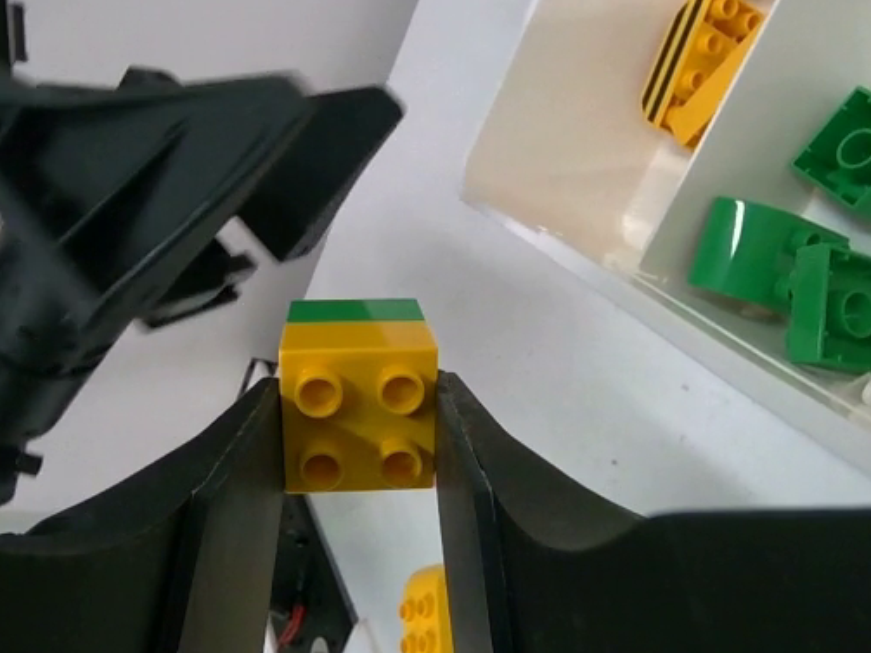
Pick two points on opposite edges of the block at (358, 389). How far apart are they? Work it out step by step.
Physical size ≈ 4.1 cm
Endpoints: (357, 302), (360, 489)
Size in pixels = sqrt((360 - 357)^2 + (489 - 302)^2) = 187 px
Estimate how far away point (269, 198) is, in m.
0.247
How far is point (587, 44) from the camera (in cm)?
29.8
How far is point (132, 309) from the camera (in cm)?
19.1
